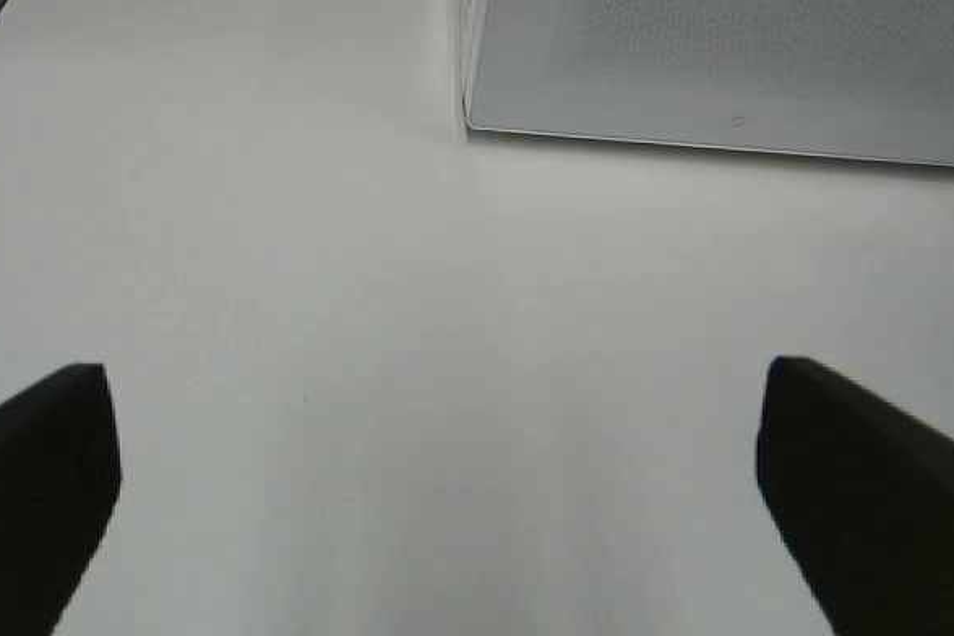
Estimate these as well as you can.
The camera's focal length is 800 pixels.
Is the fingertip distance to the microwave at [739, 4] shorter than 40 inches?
Yep.
